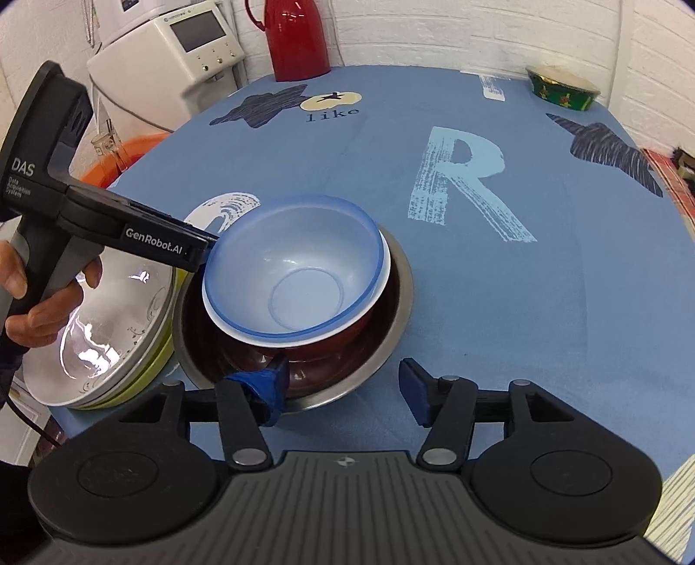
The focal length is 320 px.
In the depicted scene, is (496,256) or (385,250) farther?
(496,256)

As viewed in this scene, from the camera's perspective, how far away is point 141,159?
0.485 m

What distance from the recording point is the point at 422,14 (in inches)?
20.49

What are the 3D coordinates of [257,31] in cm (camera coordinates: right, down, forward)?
(-24.1, -68.0, 65.6)

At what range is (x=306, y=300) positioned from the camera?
0.579 feet

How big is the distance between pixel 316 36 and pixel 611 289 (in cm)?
73.8

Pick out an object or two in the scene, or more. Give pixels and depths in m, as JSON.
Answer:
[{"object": "red jug", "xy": [298, 39], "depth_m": 0.569}, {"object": "dark red bowl", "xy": [347, 334], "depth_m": 0.143}, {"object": "white appliance", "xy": [187, 57], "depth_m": 0.557}, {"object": "tilted translucent blue bowl", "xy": [295, 265], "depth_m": 0.189}, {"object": "green patterned bowl", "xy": [562, 91], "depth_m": 0.412}, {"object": "steel bowl", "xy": [400, 299], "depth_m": 0.152}]

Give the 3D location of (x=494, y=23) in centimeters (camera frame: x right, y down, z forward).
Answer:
(31.8, -56.0, 47.3)

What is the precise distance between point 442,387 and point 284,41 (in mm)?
770

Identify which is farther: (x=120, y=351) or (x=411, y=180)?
(x=411, y=180)

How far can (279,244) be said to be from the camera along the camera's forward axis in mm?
186

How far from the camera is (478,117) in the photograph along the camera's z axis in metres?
0.402

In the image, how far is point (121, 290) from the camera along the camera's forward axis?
0.239m

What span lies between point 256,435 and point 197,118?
0.697 m

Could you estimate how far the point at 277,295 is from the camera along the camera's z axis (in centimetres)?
18.1

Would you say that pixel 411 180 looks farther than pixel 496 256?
Yes

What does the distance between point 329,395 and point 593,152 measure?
1.521 ft

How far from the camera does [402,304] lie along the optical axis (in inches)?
5.93
